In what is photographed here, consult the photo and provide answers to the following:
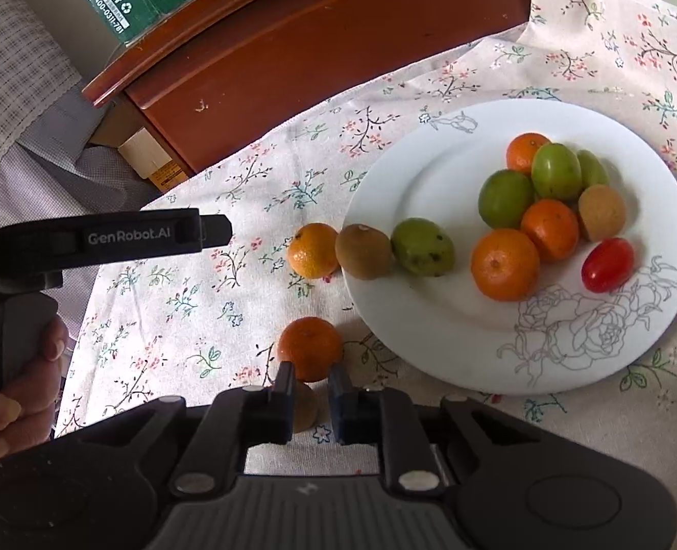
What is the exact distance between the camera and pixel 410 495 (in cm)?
5.5

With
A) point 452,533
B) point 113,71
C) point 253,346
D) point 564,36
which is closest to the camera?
point 452,533

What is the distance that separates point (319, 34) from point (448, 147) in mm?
169

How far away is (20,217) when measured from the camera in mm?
437

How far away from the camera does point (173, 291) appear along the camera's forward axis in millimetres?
296

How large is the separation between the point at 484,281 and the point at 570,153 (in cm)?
8.2

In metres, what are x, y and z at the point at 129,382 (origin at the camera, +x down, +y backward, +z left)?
(0.084, -0.254, 0.161)

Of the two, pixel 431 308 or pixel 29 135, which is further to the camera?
pixel 29 135

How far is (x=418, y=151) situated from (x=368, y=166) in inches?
1.78

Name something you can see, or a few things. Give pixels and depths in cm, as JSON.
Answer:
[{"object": "plate", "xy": [414, 317], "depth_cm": 17.8}, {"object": "loose orange", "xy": [310, 347], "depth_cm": 14.6}]

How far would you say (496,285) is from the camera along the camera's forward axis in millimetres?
157

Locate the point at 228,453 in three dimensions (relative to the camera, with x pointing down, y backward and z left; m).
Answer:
(0.034, -0.064, 0.020)

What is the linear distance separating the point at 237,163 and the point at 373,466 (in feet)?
1.019

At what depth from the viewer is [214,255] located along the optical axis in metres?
0.300

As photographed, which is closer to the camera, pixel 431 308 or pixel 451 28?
pixel 431 308

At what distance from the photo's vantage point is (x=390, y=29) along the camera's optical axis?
295mm

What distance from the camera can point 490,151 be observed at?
0.738 ft

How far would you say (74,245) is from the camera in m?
0.111
